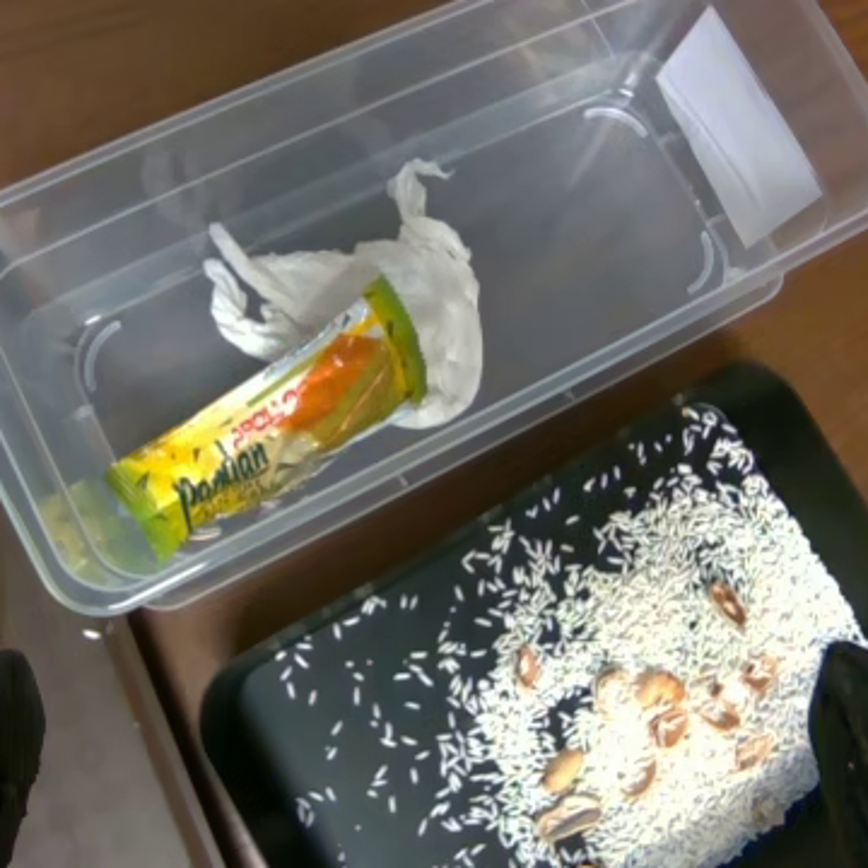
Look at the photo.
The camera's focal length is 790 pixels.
Looking through the camera, the white tissue is about 31.8 centimetres away.
The black tray at (264,734) lies ahead of the gripper tips, along the gripper axis, by 16.4 centimetres.
The lateral and vertical move bringing the gripper in line with the black tray at (264,734) is 6.0 centimetres to the left and 17.2 centimetres down.
Measured sideways from the fingers, the position of the white tissue is 4.5 centimetres to the left.
